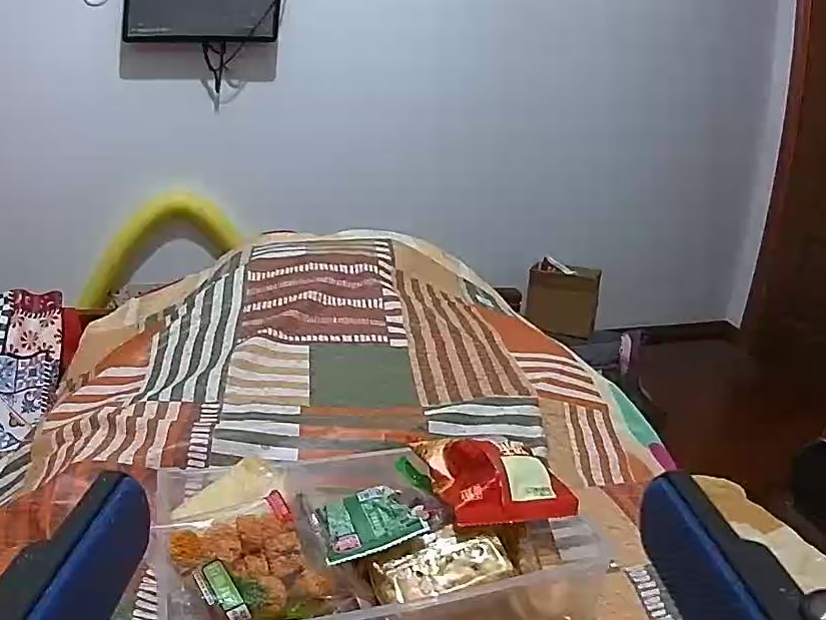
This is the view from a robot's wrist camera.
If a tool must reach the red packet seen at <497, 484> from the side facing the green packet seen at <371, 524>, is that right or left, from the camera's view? left
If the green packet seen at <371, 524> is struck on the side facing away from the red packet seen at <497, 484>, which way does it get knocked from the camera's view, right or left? right
